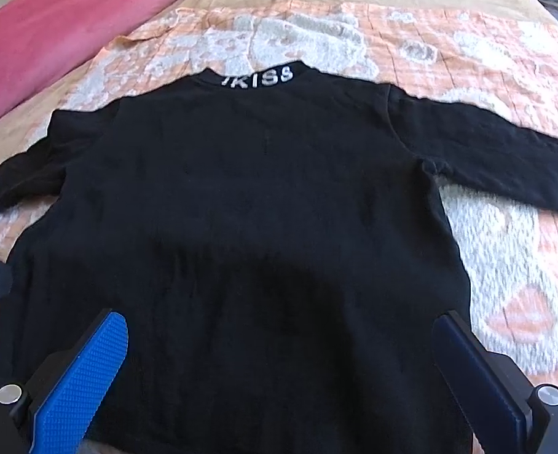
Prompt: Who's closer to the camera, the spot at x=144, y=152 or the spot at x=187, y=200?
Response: The spot at x=187, y=200, by the look of it.

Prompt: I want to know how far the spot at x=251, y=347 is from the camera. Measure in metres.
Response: About 0.262 meters from the camera.

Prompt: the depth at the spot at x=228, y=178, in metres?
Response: Maybe 0.367 meters.

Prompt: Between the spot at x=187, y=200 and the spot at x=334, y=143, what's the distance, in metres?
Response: Looks like 0.161 meters.

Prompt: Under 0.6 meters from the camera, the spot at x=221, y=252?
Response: yes

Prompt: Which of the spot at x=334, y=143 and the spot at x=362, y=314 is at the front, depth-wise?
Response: The spot at x=362, y=314, I think.

